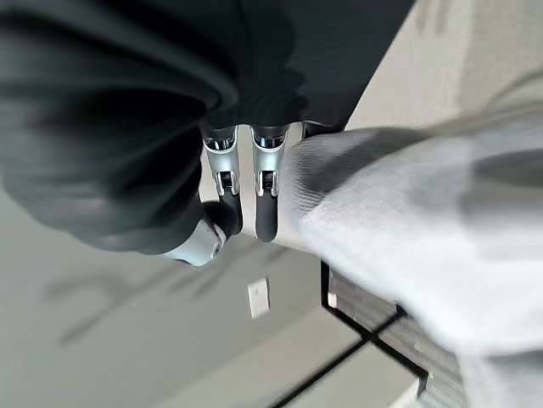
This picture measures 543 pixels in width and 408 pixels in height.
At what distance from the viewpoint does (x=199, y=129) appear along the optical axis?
0.068 m

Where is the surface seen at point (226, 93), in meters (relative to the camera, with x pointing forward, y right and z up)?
(0.062, -0.008, 0.029)

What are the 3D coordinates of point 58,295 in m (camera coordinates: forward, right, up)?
(0.665, -0.494, -0.194)

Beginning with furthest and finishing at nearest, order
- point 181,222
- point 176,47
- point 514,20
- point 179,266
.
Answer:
1. point 179,266
2. point 514,20
3. point 181,222
4. point 176,47

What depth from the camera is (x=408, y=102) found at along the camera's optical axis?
193mm

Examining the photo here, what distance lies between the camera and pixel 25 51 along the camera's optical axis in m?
0.038

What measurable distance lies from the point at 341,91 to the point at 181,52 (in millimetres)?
47

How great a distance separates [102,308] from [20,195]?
80.5 centimetres

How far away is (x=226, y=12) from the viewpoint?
48mm

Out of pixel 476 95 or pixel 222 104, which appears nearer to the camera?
pixel 222 104

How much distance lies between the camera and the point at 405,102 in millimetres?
194

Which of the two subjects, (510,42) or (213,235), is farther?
(510,42)

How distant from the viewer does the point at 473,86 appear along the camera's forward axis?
0.170m

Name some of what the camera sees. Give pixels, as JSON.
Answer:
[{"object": "cloth", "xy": [408, 212]}]

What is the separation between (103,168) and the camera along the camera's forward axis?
5.0cm

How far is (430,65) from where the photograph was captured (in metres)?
0.181

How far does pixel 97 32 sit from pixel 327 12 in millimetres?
44

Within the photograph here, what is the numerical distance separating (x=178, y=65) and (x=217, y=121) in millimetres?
30
